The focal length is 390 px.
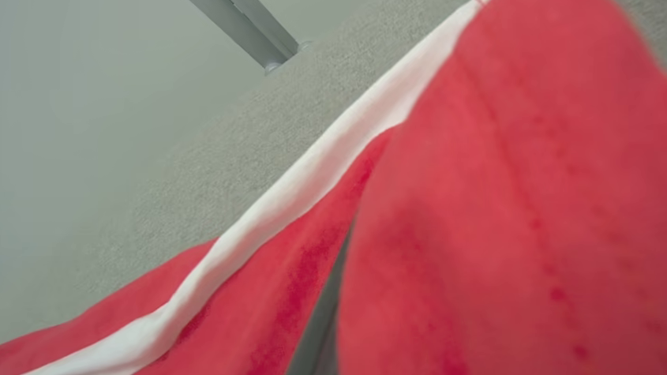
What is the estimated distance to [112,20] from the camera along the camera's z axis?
0.575 meters

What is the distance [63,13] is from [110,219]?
1.248 ft

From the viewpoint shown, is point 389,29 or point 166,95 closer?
point 389,29

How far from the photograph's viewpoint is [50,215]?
864 mm

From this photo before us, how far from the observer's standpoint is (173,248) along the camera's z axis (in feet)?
0.850

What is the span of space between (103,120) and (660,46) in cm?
77.4

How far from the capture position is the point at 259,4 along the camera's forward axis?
56.6 cm

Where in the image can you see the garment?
[541,243]

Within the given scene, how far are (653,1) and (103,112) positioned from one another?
2.487ft

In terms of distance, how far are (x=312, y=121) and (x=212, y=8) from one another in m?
0.439

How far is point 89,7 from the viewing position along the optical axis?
1.837ft

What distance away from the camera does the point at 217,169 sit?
0.280 m

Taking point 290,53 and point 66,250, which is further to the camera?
point 290,53

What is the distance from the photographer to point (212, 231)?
237 millimetres

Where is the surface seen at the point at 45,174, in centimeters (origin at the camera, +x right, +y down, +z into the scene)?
(-54.0, -2.5, 77.8)

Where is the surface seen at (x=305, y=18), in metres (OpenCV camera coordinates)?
(-0.041, -0.256, 0.584)

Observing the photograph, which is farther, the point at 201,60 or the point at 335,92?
the point at 201,60

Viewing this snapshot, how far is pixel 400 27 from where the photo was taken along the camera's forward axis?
0.230 m
